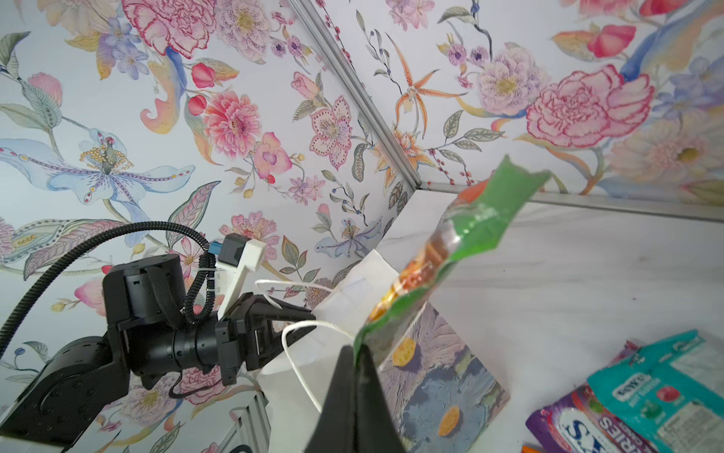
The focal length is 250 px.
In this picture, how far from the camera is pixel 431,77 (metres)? 0.54
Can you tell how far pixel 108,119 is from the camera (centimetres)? 46
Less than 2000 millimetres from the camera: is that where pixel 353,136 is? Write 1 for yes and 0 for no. 1
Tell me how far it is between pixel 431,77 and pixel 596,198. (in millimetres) 385
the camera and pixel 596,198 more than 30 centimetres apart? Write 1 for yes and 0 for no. 1
